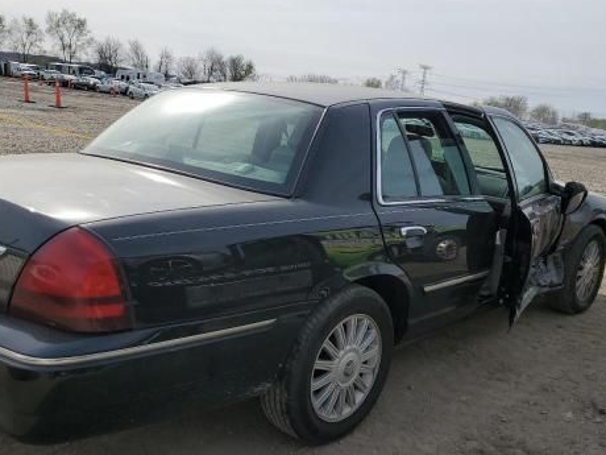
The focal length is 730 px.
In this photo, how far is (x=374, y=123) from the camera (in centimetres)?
371

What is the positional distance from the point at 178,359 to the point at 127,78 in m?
73.2

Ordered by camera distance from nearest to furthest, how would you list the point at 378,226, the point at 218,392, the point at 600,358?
the point at 218,392
the point at 378,226
the point at 600,358

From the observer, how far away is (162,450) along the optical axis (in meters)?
3.28

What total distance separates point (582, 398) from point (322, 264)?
2066 mm

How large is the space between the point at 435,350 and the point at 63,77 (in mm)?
57701

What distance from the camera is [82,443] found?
129 inches

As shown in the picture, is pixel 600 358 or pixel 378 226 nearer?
pixel 378 226

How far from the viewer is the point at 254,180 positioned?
3.33 meters

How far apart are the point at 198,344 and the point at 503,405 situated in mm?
2115

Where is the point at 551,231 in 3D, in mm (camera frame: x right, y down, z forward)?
(1748, 28, 5117)

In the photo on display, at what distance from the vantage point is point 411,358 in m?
4.62

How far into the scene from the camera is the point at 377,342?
3550mm

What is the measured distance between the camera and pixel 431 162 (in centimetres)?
404

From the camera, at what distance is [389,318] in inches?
141

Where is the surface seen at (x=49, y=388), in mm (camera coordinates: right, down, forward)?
(-831, 527, 2383)

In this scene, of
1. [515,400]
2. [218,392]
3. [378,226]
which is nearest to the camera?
[218,392]

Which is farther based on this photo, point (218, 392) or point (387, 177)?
point (387, 177)

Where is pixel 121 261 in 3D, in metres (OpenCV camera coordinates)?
(-0.62, 0.12, 2.50)

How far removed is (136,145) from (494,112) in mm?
2484

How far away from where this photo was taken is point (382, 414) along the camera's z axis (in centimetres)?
380

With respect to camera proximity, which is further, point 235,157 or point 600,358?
point 600,358

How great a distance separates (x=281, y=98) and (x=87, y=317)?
1.77 m
